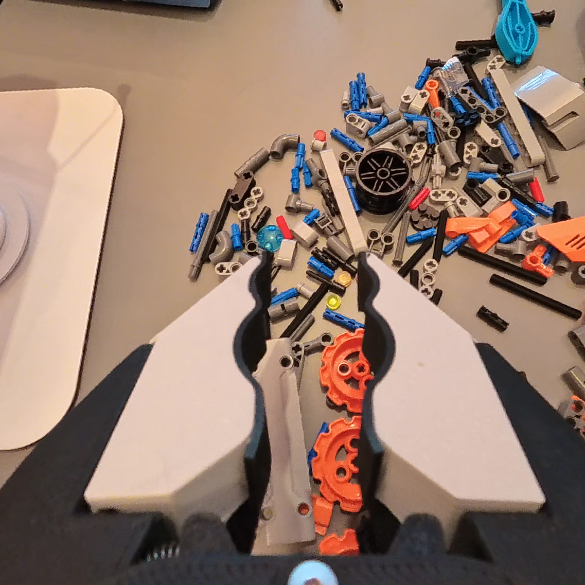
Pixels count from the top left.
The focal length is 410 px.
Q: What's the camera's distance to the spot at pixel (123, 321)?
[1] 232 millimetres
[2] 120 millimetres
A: 1
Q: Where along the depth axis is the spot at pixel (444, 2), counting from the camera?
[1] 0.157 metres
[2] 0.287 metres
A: 2
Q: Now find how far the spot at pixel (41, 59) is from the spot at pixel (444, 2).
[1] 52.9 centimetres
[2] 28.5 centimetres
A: 2
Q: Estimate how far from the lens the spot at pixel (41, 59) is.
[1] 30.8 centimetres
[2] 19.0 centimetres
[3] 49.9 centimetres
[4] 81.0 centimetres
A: 1
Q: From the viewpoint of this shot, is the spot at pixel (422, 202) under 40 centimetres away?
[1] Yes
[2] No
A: 1
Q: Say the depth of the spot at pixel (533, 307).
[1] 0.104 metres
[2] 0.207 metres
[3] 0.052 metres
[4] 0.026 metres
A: 2
